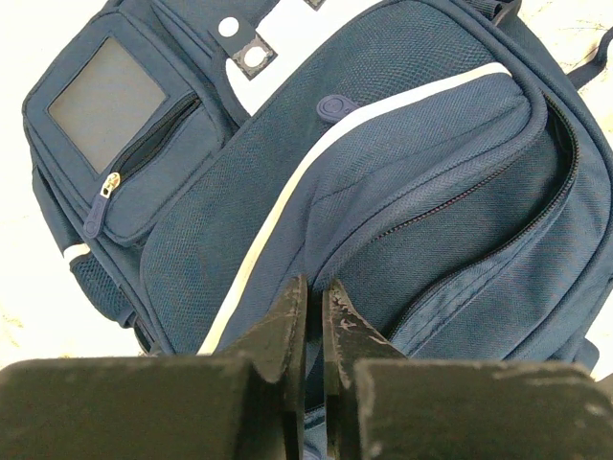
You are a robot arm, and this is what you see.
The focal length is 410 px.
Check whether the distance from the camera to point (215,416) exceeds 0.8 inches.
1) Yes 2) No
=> 1)
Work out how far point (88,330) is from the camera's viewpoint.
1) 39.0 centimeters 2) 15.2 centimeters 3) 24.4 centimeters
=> 1)
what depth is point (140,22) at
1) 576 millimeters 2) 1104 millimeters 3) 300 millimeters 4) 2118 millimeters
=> 3)
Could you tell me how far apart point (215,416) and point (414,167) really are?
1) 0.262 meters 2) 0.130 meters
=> 2)
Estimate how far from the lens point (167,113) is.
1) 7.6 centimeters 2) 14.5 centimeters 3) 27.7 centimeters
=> 3)
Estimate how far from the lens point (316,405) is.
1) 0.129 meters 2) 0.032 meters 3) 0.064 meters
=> 1)
